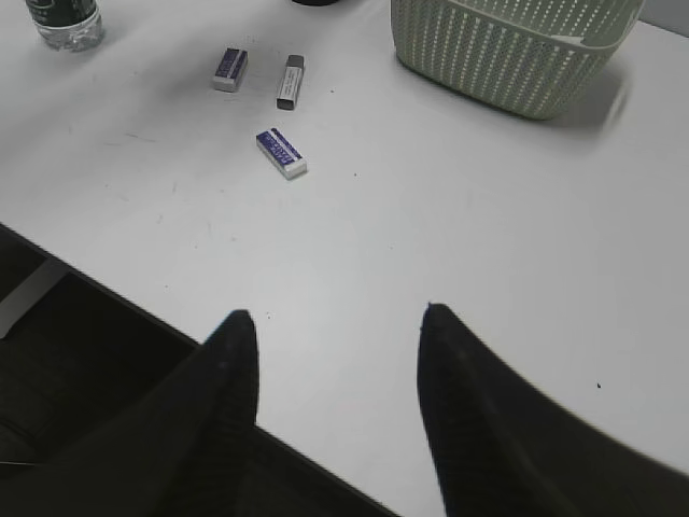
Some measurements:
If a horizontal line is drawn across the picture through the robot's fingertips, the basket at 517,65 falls above it.
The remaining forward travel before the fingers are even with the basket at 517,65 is 14 in.
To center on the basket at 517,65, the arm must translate right.
